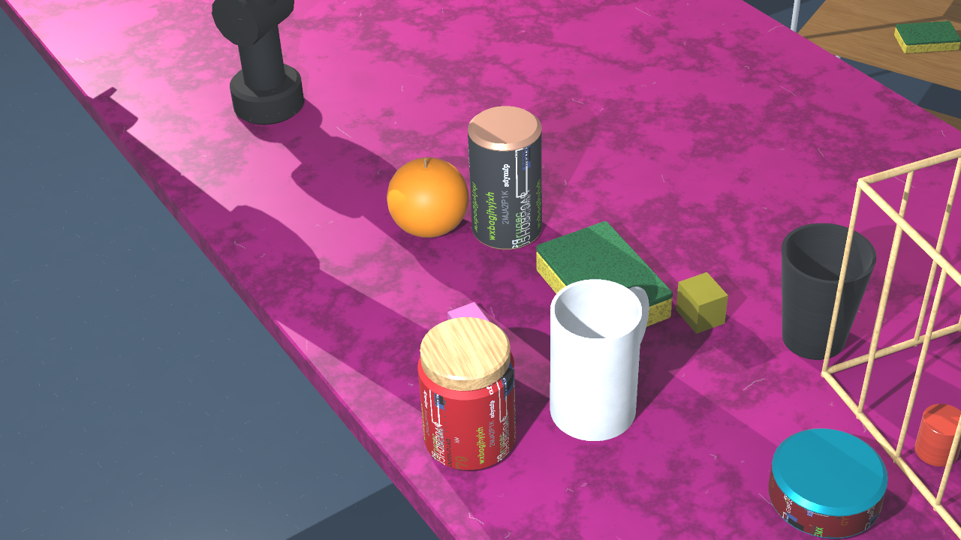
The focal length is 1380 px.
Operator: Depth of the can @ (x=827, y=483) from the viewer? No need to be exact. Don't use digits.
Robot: one hundred two centimetres
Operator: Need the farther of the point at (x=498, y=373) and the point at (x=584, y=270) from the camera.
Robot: the point at (x=584, y=270)
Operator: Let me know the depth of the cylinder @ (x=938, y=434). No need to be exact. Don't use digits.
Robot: one hundred five centimetres
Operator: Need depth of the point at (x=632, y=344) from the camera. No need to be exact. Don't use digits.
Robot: one hundred five centimetres
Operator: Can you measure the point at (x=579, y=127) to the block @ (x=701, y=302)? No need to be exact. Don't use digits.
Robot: thirty-two centimetres
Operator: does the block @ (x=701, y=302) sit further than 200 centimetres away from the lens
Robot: nope
